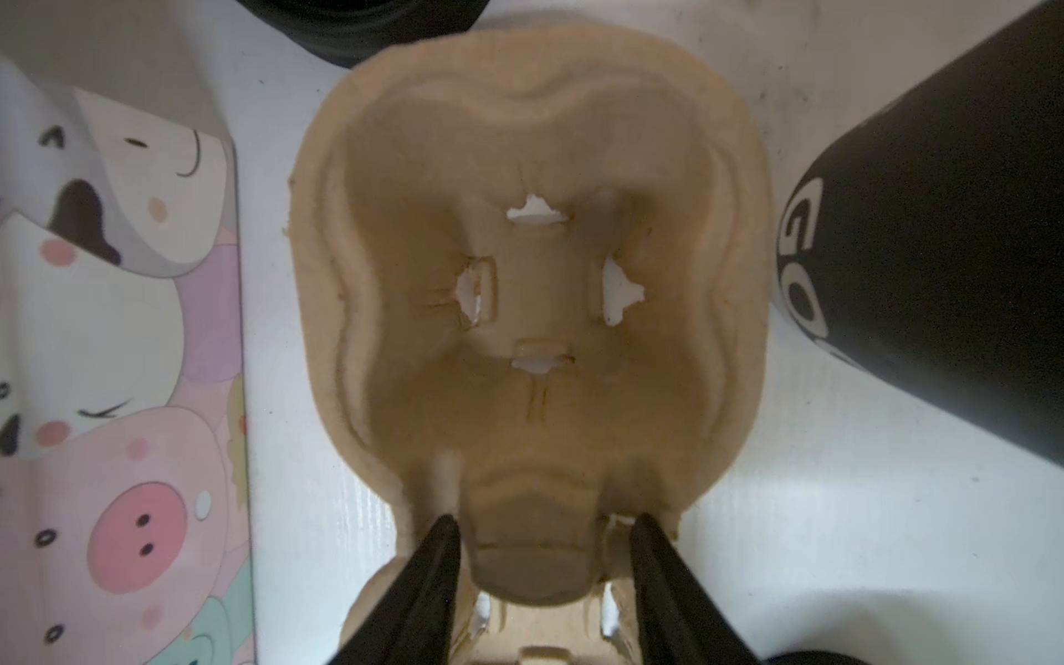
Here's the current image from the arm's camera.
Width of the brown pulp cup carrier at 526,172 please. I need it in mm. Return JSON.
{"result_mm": 104}
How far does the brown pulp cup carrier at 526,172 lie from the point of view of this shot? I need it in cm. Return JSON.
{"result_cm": 9.9}
